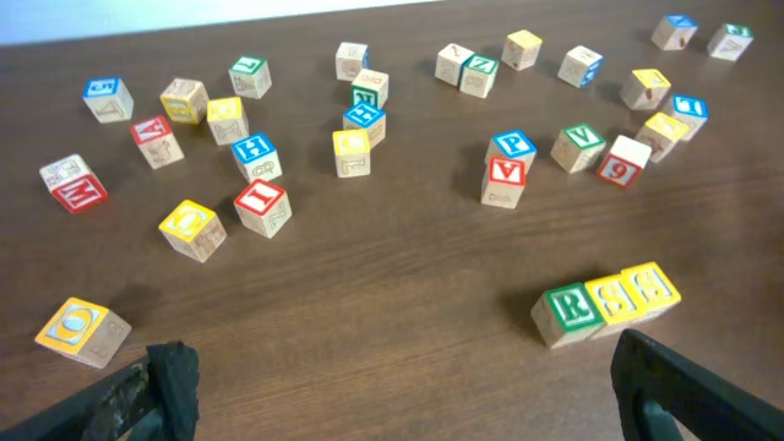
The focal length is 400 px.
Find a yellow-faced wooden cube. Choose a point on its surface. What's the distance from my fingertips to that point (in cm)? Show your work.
Where the fingertips would meet: pixel (388, 362), depth: about 9.5 cm
Yellow-faced wooden cube: pixel (646, 279), depth: about 27.8 cm
Ahead = object depth - fingertip depth = 27.8 - 9.5 = 18.3 cm
Right of the fingertips: about 18.0 cm
Down from the fingertips: about 0.7 cm
Total distance = sqrt(ahead^2 + right^2 + down^2) = sqrt(18.3^2 + 18.0^2 + 0.7^2) = 25.7 cm
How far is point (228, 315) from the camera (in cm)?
28.5
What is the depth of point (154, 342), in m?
0.27
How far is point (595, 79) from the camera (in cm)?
47.5
